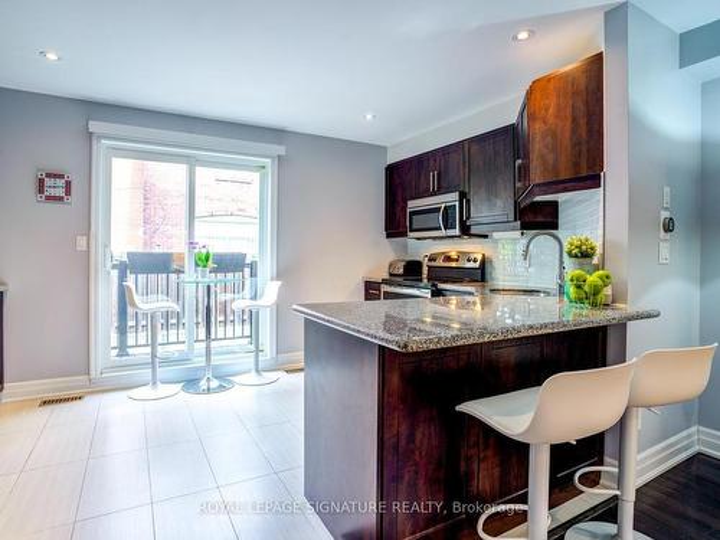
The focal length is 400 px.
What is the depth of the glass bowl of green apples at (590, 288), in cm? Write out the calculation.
Opposite edges: (564, 286), (610, 286)
Real size: about 23.2 cm
Size in the image = 610 - 564 = 46 px
Depth = focal length * real size / size in the image = 400 * 23.2 / 46 = 201.7 cm
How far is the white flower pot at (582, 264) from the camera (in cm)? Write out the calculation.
Opposite edges: (566, 265), (597, 265)
Real size: about 16.9 cm
Size in the image = 597 - 566 = 31 px
Depth = focal length * real size / size in the image = 400 * 16.9 / 31 = 218.1 cm
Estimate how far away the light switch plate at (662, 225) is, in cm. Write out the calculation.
Opposite edges: (665, 210), (665, 239)
Real size: about 15.9 cm
Size in the image = 239 - 210 = 29 px
Depth = focal length * real size / size in the image = 400 * 15.9 / 29 = 219.3 cm
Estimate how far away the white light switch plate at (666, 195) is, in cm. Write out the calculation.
Opposite edges: (666, 186), (666, 208)
Real size: about 12.5 cm
Size in the image = 208 - 186 = 22 px
Depth = focal length * real size / size in the image = 400 * 12.5 / 22 = 227.3 cm
